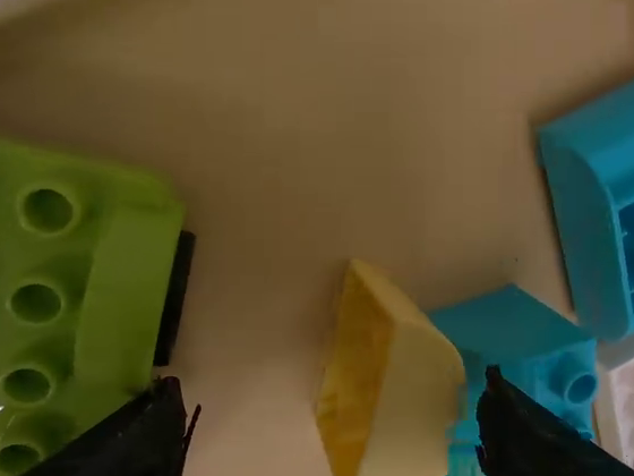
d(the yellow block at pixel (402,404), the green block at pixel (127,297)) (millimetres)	54
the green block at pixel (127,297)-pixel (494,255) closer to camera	green block at pixel (127,297)
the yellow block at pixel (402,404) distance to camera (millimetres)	84
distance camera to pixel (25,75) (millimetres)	82
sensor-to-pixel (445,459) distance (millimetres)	89
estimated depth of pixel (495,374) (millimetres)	89
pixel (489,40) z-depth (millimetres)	98
